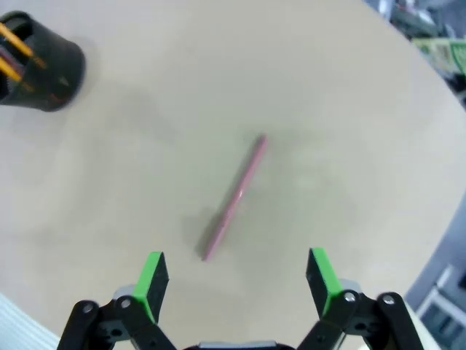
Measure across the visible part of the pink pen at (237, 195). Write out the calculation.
True size: about 13.9 cm
Edge pixels: (207, 260), (266, 136)
Size in pixels = sqrt((266 - 207)^2 + (260 - 136)^2) = 137 px
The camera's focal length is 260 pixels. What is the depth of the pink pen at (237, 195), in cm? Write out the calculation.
Depth = focal length * true size / size in pixels = 260 * 13.9 / 137 = 26.4 cm
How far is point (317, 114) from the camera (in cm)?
25.6
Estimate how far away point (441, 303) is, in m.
1.363
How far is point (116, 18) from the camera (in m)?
0.225
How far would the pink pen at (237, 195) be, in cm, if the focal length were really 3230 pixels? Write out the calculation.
Depth = focal length * true size / size in pixels = 3230 * 13.9 / 137 = 327.7 cm
